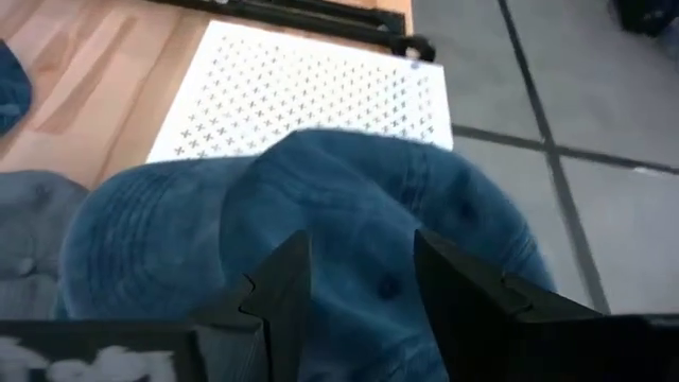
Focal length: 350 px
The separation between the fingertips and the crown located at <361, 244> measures 62 millimetres.
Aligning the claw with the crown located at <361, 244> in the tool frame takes 1 millimetre right and 30 millimetres down.
